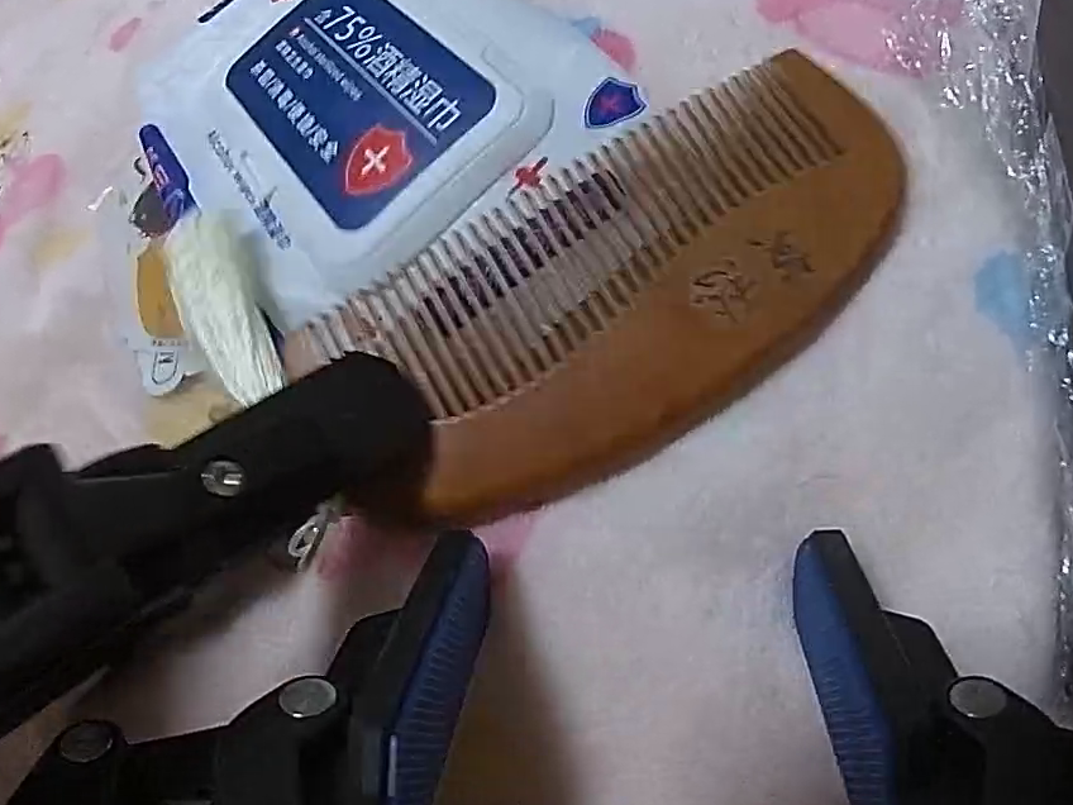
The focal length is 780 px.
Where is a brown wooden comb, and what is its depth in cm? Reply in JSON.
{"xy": [575, 328], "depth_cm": 13.1}
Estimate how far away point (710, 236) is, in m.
0.13
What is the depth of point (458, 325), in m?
0.14
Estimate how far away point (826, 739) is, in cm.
10.0
